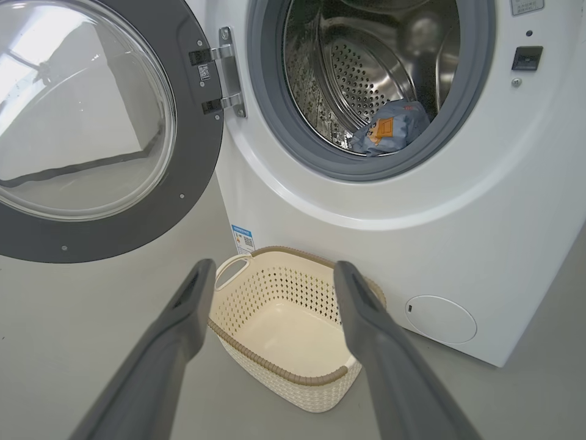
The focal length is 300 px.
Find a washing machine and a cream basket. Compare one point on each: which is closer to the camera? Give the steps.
Washing machine: at (486, 201), depth: about 33.5 cm
Cream basket: at (280, 327), depth: about 59.2 cm
Comparison: 33.5 < 59.2
Answer: washing machine
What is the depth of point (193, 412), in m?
0.472
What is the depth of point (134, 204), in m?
0.463
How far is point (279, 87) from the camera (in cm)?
48.4
